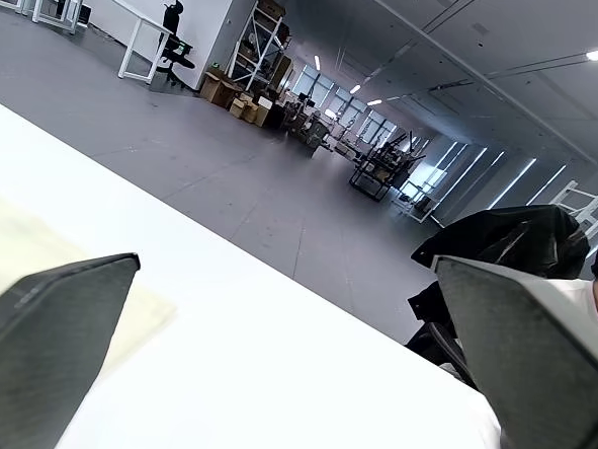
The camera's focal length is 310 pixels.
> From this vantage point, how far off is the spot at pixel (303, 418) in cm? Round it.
It's about 27 cm away.
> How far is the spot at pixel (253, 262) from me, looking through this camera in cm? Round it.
44 cm or so.
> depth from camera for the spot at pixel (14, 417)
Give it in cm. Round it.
Its depth is about 5 cm.
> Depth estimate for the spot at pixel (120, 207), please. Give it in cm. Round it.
Roughly 37 cm from the viewpoint.
